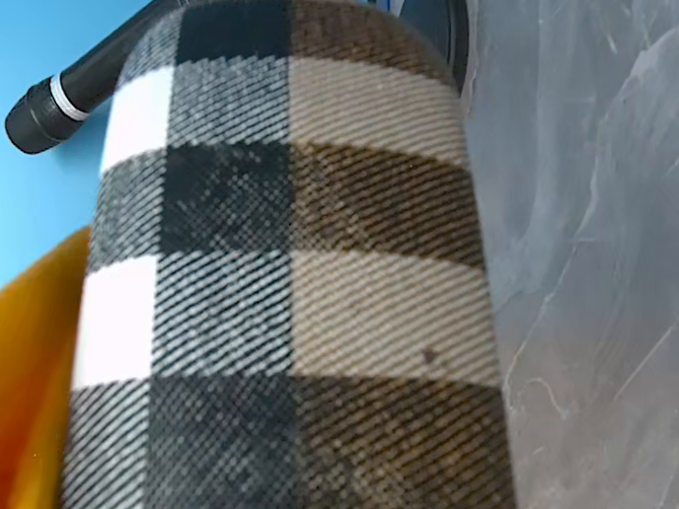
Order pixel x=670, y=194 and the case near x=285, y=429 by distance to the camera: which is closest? The case near x=285, y=429.
